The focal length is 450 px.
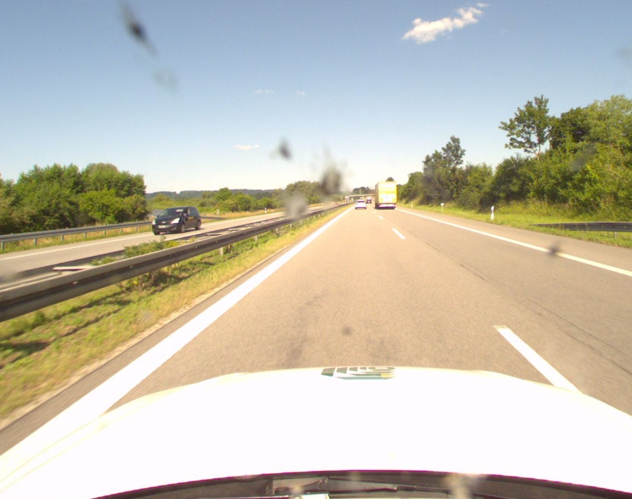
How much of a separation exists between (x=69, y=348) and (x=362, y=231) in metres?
17.5

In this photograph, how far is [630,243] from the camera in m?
12.7

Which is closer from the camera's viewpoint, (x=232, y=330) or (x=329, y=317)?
(x=232, y=330)

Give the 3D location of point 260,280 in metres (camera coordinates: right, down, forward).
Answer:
(-1.01, 0.56, 8.89)

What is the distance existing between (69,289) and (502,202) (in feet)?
121

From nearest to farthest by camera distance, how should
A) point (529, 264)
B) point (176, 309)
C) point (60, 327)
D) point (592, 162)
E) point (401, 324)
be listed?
point (401, 324) < point (60, 327) < point (176, 309) < point (529, 264) < point (592, 162)

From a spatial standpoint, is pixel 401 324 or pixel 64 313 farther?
pixel 64 313

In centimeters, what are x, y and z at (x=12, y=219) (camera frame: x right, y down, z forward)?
(-2213, -236, 3518)

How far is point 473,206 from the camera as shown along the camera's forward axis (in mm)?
46720

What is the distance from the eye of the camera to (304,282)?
8.68 m

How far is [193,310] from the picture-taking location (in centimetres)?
671

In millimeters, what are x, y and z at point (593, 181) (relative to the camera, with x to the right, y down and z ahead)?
(15153, -3639, 23138)

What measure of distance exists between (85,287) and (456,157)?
56.6 m

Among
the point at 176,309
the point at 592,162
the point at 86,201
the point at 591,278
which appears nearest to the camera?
the point at 176,309

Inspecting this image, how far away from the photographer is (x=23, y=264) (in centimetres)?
1513

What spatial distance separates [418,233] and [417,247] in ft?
17.6

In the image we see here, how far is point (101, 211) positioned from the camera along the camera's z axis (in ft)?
151

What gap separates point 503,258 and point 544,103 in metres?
27.0

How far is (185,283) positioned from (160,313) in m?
2.24

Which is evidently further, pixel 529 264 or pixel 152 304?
pixel 529 264

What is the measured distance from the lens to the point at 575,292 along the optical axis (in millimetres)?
6902

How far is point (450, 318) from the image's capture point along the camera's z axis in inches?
228

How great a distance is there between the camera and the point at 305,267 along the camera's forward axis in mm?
10503
